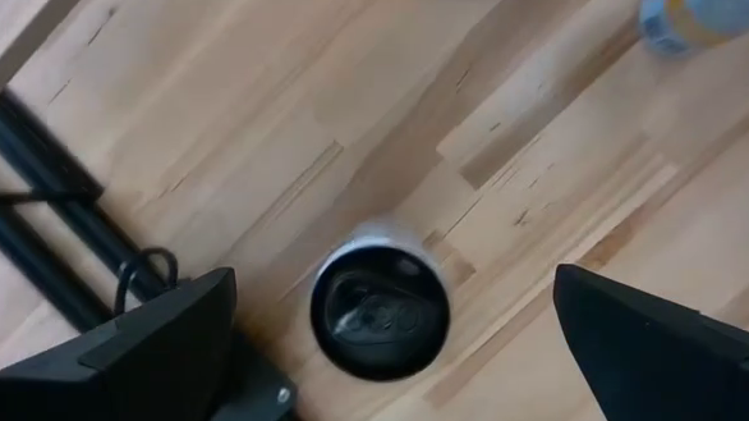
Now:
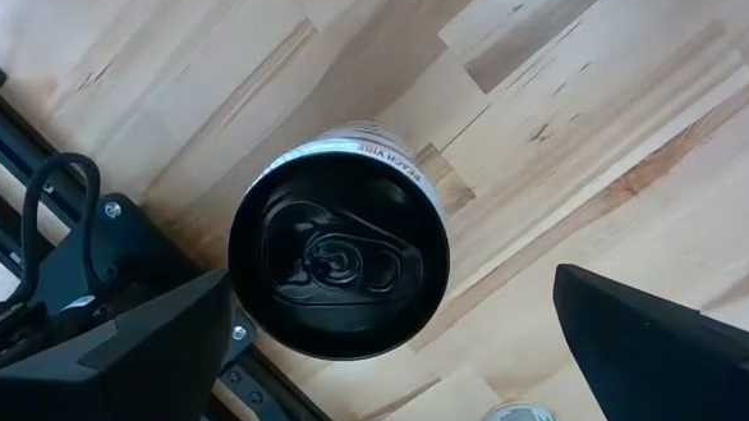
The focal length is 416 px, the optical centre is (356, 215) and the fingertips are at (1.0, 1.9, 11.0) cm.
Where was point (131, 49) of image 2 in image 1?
[202, 166]
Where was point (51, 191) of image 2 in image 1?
[135, 278]
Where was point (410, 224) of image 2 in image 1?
[423, 285]
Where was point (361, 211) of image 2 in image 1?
[392, 279]
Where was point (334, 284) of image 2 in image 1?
[377, 329]
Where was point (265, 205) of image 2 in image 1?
[331, 280]
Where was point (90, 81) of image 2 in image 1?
[168, 191]
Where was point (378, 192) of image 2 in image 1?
[401, 266]
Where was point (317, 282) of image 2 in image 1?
[366, 328]
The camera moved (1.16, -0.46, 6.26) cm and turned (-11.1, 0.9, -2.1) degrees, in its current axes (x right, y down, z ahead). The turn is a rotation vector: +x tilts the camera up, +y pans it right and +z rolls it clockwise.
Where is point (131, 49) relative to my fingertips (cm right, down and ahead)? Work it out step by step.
In image 1: (202, 166)
Lens distortion: small
With the camera's turn undone = (202, 166) rotated by (11.1, -0.9, 2.1) degrees = (191, 75)
Disparity in x = 191 - 131 = 60 px
Pixels from centre = 191 - 356 = -165 px
Depth = (focal length * move right - pixels from centre * move ahead) / disparity = (416 * 1.16 - (-165) * 6.26) / 60 = (482.56 - (-1032.9)) / 60 = 1515.46 / 60 = 25.3 cm
Right of the camera ~ -13.9 cm
Down from the camera ~ -10.2 cm
Offset = (right, down, depth) - fingertips = (-13.9, -10.2, 25.3) - (1.0, 1.9, 11.0) = (-14.9, -12.1, 14.3) cm
If I closed now, would that point be between the fingertips? no
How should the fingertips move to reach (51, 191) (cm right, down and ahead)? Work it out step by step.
In image 1: (135, 278)
Lens distortion: small
With the camera's turn undone = (135, 278) rotated by (11.1, -0.9, 2.1) degrees = (128, 189)
Disparity in x = 128 - 51 = 77 px
Pixels from centre = 128 - 356 = -228 px
Depth = (focal length * move right - pixels from centre * move ahead) / disparity = (416 * 1.16 - (-228) * 6.26) / 77 = (482.56 - (-1427.28)) / 77 = 1909.84 / 77 = 24.8 cm
Right of the camera ~ -18.4 cm
Down from the camera ~ -1.5 cm
Offset = (right, down, depth) - fingertips = (-18.4, -1.5, 24.8) - (1.0, 1.9, 11.0) = (-19.4, -3.4, 13.8) cm
If I closed now, would that point be between the fingertips? no
